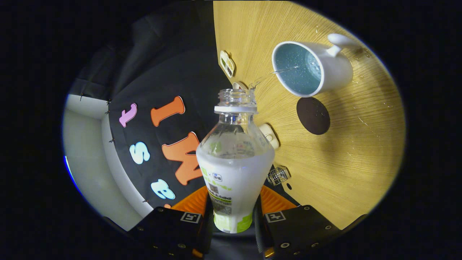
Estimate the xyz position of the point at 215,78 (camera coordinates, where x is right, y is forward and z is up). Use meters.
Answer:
(-0.129, 0.714, 0.441)

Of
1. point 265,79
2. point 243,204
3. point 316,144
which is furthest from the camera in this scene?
point 265,79

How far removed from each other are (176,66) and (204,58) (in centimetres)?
23.5

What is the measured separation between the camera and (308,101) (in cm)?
20.6

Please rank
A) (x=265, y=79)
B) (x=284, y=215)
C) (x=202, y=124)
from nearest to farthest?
(x=284, y=215) → (x=265, y=79) → (x=202, y=124)

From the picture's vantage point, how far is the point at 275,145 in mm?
406

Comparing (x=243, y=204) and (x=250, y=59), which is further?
(x=250, y=59)

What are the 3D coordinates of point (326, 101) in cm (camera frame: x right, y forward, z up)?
(17.3, 16.3, 7.1)

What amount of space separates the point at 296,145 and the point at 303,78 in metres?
0.256

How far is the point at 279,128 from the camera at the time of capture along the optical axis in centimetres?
37.4

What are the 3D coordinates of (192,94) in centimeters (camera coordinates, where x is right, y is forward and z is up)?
(-27.8, 72.0, 30.8)

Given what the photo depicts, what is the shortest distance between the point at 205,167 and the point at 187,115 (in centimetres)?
72.3

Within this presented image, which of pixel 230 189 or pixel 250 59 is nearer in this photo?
pixel 230 189

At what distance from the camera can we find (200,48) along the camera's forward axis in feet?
2.306

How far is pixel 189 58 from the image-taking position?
712 millimetres

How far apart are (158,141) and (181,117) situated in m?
0.272

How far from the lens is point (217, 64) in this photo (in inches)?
28.00

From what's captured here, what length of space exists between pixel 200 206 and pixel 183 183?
0.784 m

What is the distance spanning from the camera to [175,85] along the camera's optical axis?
28.53 inches

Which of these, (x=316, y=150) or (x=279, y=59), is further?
(x=316, y=150)

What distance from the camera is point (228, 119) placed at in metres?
0.083

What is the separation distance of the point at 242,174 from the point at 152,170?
3.167 feet

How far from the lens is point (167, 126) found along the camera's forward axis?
0.725 metres
